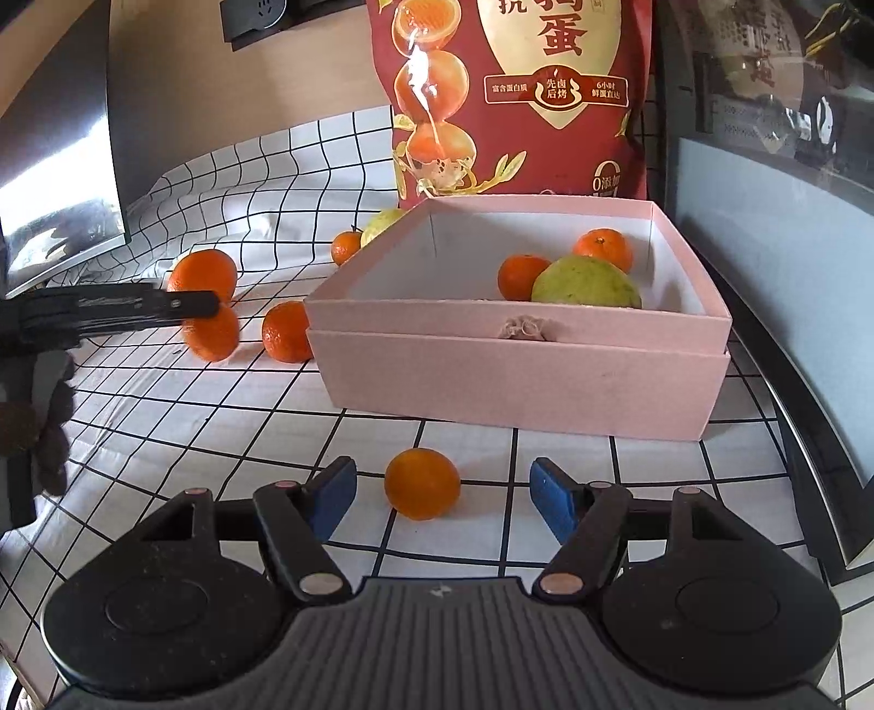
Q1. Looking from the camera, where would a wedge on the yellow-green fruit near (x=572, y=279) stop it from drifting sideways into the orange near (x=423, y=484), right or left?
A1. left

Q2. A person stands opposite the camera, facing it. Is 'reach right from the yellow-green fruit near (x=572, y=279)' the right advice for getting the orange near (x=423, y=484)?
A2. yes

